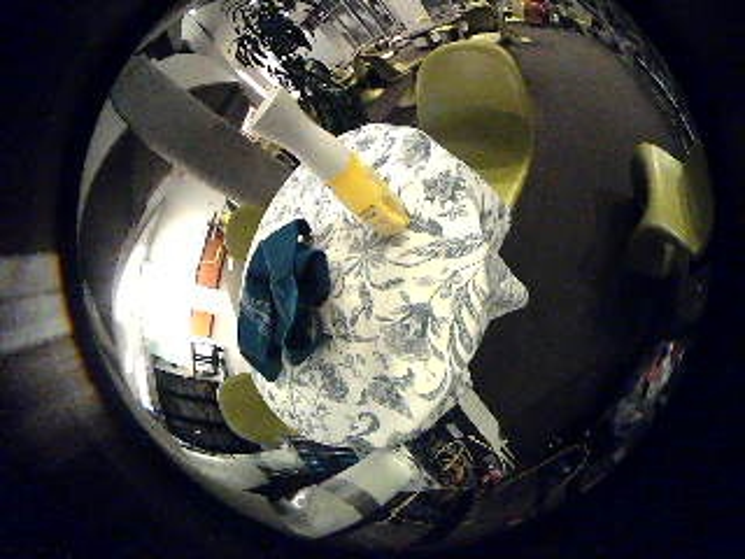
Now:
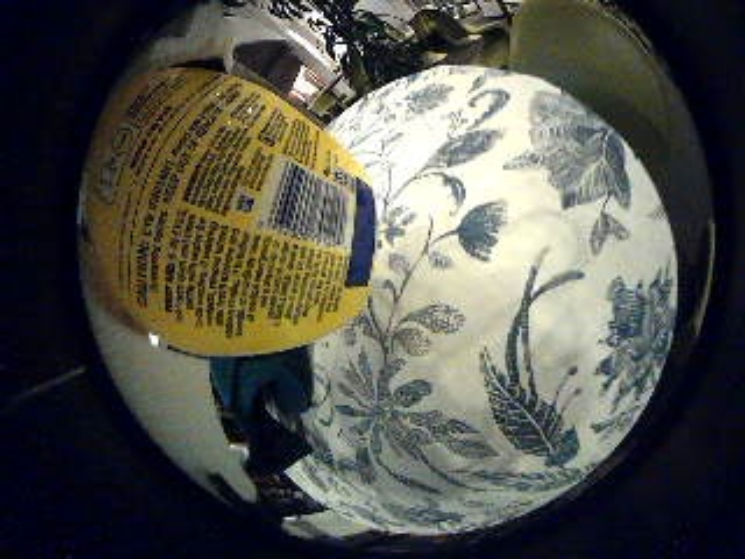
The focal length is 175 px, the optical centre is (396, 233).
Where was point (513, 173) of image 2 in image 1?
[393, 165]
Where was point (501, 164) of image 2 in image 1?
[390, 164]
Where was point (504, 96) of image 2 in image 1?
[394, 139]
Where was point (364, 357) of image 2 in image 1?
[355, 237]
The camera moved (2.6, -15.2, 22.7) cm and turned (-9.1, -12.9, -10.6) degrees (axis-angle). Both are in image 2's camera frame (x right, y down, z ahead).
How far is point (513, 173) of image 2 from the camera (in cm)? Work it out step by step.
Same point in image 1: (393, 165)
Lens distortion: too large to triangulate
Estimated depth: about 9.9 cm
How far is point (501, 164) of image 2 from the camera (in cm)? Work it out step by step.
Same point in image 1: (390, 164)
Lens distortion: too large to triangulate
Estimated depth: about 10.6 cm
